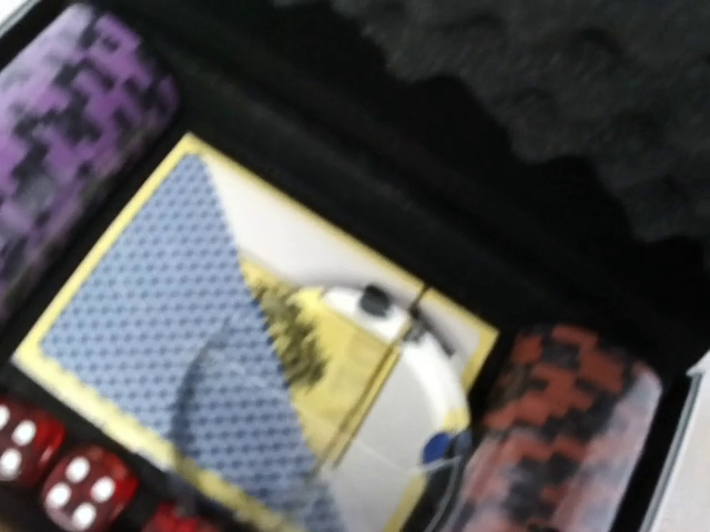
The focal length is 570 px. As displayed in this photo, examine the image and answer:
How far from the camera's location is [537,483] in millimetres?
108

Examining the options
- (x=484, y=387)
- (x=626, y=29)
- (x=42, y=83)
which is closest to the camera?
(x=626, y=29)

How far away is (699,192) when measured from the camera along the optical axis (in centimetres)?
10.0

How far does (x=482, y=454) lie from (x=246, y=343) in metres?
0.056

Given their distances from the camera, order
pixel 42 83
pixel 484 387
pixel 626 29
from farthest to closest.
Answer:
pixel 484 387 → pixel 42 83 → pixel 626 29

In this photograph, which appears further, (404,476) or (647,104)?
(404,476)

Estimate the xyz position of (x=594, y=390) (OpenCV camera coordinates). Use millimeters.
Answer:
(53, 27, 115)

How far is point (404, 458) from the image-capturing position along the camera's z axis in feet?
0.385

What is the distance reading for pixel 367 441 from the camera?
117mm

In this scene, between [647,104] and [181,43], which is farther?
[181,43]

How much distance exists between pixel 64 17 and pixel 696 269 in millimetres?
160

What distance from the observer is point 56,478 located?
108 millimetres

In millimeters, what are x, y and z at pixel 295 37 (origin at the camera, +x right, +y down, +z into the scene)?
(-12, -53, 124)

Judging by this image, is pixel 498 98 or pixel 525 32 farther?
pixel 498 98

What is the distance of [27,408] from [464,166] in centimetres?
11.1

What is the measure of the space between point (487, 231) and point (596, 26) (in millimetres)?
55

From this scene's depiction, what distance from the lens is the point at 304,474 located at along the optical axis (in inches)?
4.45

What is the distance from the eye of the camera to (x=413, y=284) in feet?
0.431

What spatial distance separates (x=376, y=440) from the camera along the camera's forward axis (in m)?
0.117

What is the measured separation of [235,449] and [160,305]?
35 mm

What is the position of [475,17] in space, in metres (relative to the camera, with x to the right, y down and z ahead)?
(0.024, -0.048, 0.101)

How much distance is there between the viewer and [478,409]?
128mm

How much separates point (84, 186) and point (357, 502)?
9.0 cm
